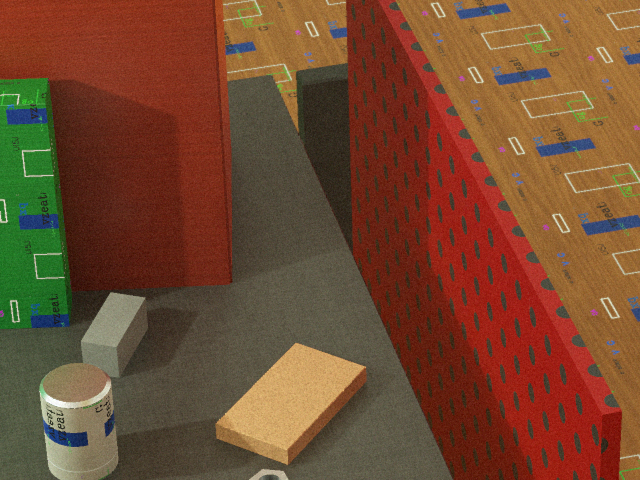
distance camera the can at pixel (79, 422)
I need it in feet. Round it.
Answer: About 9 ft
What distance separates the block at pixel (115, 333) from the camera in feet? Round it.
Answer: About 9 ft
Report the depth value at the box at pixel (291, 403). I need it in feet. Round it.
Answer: About 9 ft
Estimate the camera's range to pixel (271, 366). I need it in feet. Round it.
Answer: About 9 ft
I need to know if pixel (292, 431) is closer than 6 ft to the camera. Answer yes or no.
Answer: No
